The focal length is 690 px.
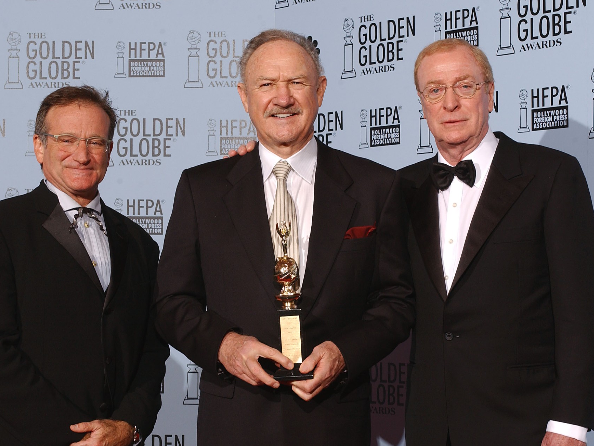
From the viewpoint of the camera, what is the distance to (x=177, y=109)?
470cm

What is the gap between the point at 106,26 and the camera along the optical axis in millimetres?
4721

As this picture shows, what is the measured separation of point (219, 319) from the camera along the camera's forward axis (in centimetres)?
237

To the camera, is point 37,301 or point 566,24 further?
point 566,24

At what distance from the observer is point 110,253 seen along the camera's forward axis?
2.76 meters

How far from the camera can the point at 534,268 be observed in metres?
2.56

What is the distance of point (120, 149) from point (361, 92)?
1.67m

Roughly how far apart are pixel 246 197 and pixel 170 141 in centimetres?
232

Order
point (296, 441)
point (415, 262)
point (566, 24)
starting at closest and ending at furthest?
1. point (296, 441)
2. point (415, 262)
3. point (566, 24)

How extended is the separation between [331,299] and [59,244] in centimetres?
105

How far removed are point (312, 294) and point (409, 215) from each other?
67 cm

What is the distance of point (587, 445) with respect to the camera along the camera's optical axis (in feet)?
12.1

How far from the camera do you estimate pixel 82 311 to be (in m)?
2.57

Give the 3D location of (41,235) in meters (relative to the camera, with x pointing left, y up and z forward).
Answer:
(0.96, -0.05, 2.59)

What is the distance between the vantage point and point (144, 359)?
2875 millimetres

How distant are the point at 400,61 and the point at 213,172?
231 centimetres

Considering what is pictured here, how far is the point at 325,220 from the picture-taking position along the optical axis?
8.02 ft

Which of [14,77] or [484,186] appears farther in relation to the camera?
[14,77]

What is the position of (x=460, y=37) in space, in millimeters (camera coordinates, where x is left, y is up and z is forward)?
(-990, 1126, 4243)

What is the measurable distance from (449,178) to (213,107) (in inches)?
93.2

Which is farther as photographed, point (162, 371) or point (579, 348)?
point (162, 371)

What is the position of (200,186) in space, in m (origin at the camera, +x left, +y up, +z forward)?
(0.36, 0.13, 2.55)

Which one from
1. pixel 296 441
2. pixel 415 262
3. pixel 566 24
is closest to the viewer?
pixel 296 441
